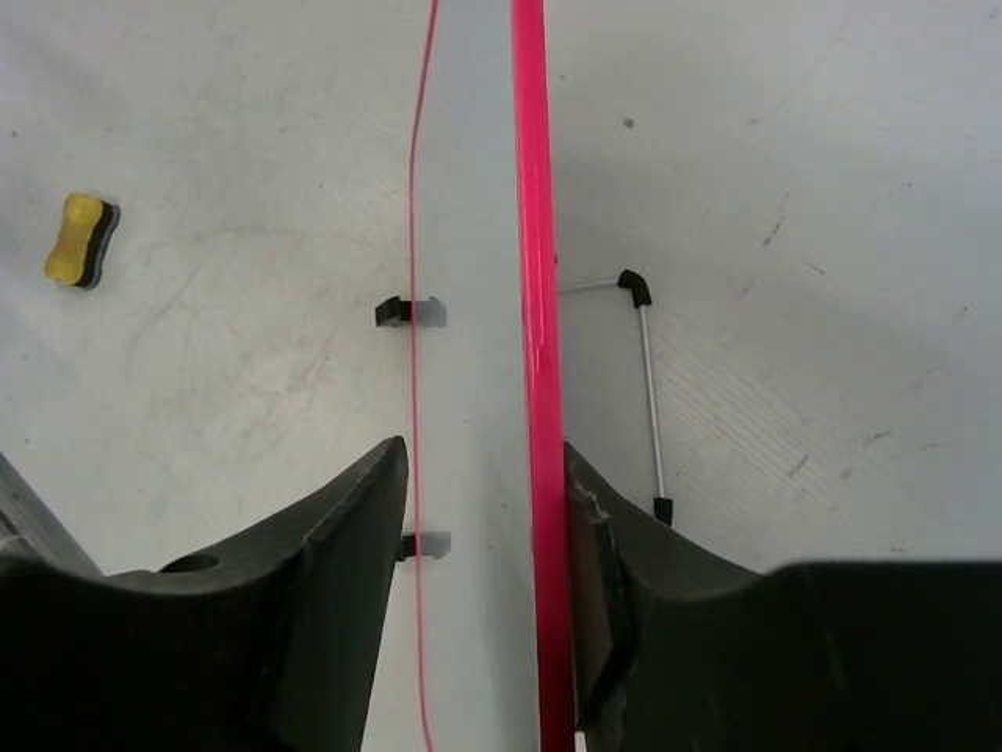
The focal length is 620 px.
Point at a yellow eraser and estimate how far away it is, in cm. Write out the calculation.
Position in the image: (74, 262)
Edge pixels: (68, 283), (95, 198)
Span in pixels = √((95 − 68)² + (283 − 198)²) = 89 px
True span ≈ 7.0 cm
Depth = focal length × true span ÷ span in pixels = 620 × 7.0 ÷ 89 = 48.8 cm
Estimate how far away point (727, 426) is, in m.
0.352
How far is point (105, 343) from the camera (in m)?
0.481
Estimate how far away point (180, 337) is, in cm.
46.2
